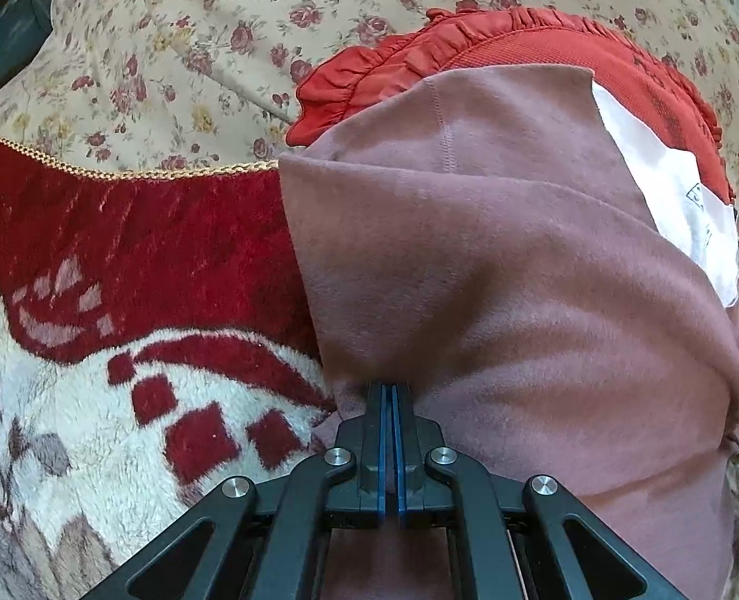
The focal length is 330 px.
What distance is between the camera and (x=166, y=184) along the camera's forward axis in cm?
16.5

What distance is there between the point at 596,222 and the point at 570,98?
0.065 meters

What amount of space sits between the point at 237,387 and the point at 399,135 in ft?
0.411

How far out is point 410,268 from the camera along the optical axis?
0.360 ft

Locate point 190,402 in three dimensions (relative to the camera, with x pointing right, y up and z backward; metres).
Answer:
(-0.077, -0.042, -0.118)

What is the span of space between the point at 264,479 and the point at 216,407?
36 millimetres

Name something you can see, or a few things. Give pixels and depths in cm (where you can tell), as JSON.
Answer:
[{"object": "floral beige cover", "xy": [176, 67]}, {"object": "white care label", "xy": [668, 194]}, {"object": "red ruffled cushion", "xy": [495, 35]}, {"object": "dusty pink garment", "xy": [520, 268], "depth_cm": 10.3}]

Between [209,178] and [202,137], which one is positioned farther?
[202,137]

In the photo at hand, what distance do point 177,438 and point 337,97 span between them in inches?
7.70

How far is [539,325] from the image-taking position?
0.331 feet

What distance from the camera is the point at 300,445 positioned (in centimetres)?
11.9

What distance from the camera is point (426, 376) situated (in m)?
0.115

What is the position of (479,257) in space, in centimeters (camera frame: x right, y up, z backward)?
(3.7, 1.5, -10.5)

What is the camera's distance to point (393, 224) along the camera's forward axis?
10.9 centimetres

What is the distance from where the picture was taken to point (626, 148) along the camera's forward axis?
0.106 metres

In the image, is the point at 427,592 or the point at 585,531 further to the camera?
the point at 427,592

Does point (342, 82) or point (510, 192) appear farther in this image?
point (342, 82)

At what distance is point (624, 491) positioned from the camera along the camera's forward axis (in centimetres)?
8.4
